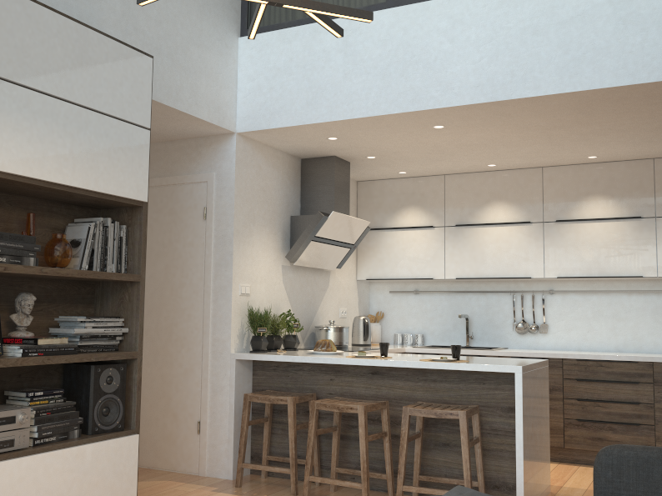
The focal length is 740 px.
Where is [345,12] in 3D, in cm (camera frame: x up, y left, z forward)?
(68, -4, 214)

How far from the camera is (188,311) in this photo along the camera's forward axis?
528 cm

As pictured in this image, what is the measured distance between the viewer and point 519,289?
6.64 m

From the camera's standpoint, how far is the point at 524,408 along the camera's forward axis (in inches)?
166

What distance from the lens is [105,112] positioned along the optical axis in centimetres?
358

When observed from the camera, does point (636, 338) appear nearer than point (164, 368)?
No

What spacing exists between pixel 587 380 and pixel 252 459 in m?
2.63

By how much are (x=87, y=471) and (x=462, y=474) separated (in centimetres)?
226

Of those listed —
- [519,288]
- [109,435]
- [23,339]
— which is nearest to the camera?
[23,339]

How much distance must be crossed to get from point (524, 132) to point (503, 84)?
0.82m

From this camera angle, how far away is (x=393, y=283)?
7178 mm

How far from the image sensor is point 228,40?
5.18 metres

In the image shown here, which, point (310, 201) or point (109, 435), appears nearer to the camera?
point (109, 435)

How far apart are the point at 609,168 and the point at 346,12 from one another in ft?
14.8

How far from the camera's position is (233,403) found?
5050 millimetres

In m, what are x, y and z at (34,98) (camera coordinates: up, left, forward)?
(0.65, 1.30, 3.19)

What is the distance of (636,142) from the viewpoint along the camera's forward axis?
214 inches

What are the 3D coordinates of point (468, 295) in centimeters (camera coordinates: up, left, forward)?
(-44, -126, 684)

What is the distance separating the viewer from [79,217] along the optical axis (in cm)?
385

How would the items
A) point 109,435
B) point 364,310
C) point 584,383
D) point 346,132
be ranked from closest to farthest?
point 109,435 < point 346,132 < point 584,383 < point 364,310

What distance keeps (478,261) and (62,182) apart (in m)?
4.07

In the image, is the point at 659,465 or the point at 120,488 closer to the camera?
the point at 659,465

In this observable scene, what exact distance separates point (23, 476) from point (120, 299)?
105 centimetres
